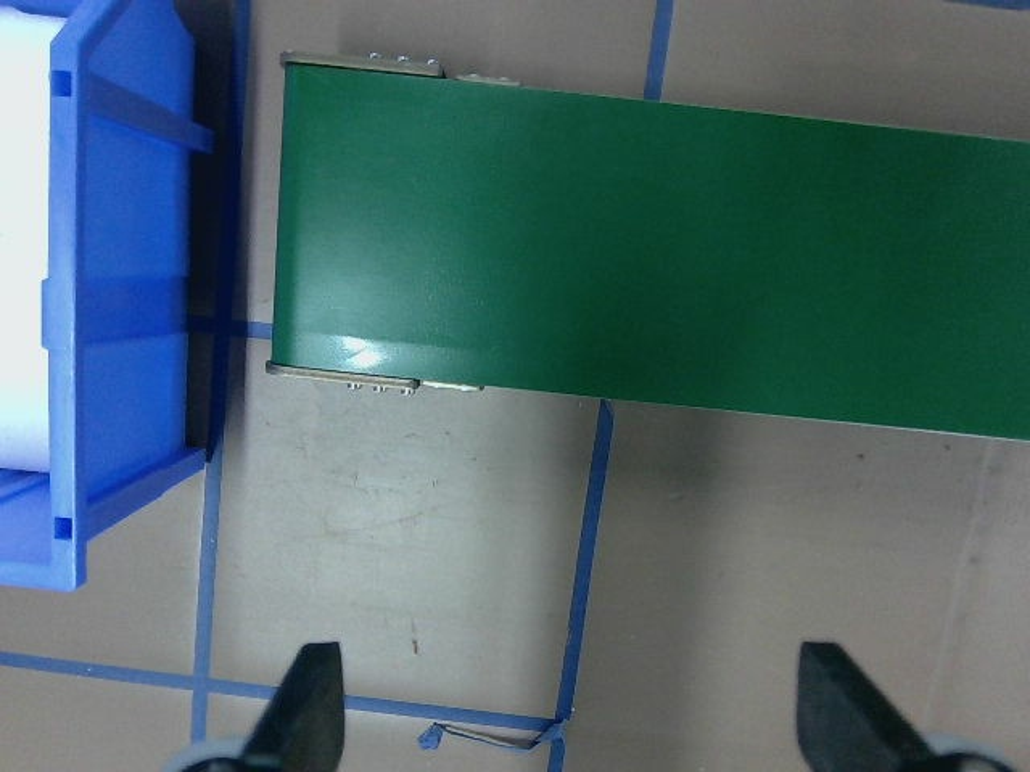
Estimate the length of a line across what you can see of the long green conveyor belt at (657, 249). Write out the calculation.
True size ≈ 14.8 cm
Opposite edges: (643, 399), (672, 105)
Apparent size = sqrt((672 - 643)^2 + (399 - 105)^2) = 295 px
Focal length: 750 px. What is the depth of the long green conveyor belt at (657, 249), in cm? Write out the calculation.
Depth = focal length * true size / apparent size = 750 * 14.8 / 295 = 37.6 cm
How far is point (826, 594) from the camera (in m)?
0.478
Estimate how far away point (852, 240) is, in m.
0.379
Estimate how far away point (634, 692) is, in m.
0.489
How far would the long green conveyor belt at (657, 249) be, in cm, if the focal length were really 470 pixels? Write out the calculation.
Depth = focal length * true size / apparent size = 470 * 14.8 / 295 = 23.6 cm
